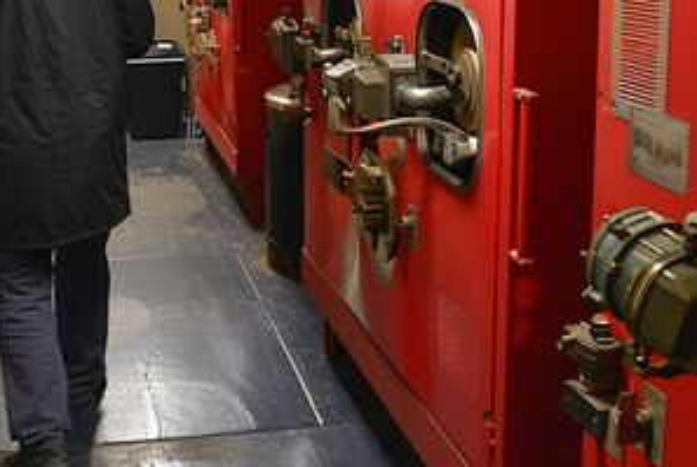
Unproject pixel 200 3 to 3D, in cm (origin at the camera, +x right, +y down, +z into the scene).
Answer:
(-86, -134, 701)

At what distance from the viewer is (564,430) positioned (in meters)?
2.54

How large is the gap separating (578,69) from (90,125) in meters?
1.49

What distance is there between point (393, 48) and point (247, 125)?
2.86 metres

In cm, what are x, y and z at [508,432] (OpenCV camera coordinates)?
(33, 41, 251)

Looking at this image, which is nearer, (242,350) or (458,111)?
(458,111)

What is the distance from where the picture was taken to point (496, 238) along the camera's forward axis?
97.4 inches

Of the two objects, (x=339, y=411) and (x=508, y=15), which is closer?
(x=508, y=15)

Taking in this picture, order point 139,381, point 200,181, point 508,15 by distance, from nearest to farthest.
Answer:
point 508,15, point 139,381, point 200,181

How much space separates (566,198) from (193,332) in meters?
2.33

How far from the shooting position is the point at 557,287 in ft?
8.05

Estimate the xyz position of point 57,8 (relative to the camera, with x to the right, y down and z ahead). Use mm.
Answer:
(-773, -599, 3205)

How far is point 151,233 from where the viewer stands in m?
5.76

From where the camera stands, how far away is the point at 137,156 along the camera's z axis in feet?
24.6

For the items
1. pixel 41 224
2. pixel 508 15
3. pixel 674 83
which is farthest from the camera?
pixel 41 224

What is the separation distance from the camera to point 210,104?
699 cm

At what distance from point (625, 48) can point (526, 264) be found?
2.11ft

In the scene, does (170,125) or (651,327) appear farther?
(170,125)

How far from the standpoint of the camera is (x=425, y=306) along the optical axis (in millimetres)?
2966

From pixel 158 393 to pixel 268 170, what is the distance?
1.39 m

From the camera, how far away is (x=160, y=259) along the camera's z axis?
17.6ft

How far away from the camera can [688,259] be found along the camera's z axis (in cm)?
148

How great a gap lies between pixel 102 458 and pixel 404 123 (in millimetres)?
1426
